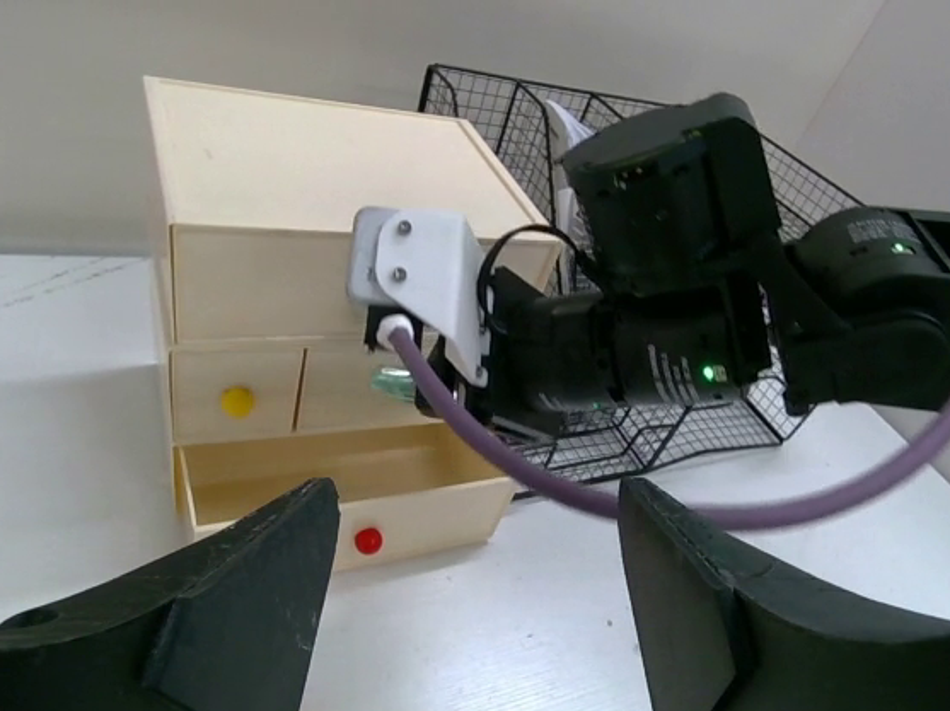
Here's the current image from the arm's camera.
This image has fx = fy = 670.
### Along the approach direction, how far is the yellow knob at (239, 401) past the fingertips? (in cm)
18 cm.

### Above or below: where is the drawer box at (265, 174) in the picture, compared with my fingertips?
Above.

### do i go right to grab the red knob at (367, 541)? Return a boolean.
False

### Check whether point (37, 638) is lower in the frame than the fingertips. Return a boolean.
True.

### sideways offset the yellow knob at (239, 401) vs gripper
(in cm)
Left: 15 cm.

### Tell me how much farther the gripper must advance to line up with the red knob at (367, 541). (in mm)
141 mm.

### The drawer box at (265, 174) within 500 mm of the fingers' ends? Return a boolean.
True

